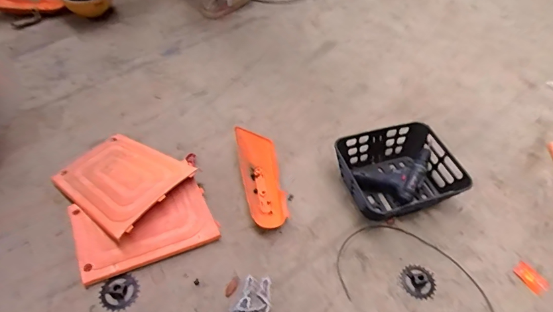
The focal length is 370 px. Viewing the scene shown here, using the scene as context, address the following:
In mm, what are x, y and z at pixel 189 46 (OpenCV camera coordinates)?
(-348, -438, 1491)

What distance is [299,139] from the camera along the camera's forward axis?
1.238m

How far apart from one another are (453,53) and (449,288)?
1.018 meters

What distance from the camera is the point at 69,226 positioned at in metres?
0.963

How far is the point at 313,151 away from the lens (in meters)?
1.174

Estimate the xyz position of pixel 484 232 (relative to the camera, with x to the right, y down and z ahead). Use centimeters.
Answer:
(57.2, 20.9, 102.9)

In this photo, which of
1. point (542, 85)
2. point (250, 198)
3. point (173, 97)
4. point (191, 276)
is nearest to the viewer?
point (191, 276)

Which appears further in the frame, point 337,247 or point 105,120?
point 105,120

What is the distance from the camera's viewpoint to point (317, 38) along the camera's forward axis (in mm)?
1611

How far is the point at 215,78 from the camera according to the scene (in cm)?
136.8

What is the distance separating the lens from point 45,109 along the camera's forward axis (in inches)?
49.24

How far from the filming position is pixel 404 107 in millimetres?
1317

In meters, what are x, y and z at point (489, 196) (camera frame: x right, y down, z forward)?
(0.635, 0.120, 1.118)

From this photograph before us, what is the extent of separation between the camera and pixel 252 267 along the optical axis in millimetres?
922

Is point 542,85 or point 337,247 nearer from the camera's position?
point 337,247

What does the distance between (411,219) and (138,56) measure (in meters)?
1.133

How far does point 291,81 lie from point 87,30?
871mm

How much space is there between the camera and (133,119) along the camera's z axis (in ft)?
3.986

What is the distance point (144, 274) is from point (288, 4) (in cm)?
133.0

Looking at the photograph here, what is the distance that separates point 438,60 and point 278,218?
99.5cm

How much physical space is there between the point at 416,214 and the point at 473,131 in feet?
1.422

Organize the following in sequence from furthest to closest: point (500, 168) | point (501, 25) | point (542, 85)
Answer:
point (501, 25)
point (542, 85)
point (500, 168)

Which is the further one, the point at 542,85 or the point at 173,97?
the point at 542,85
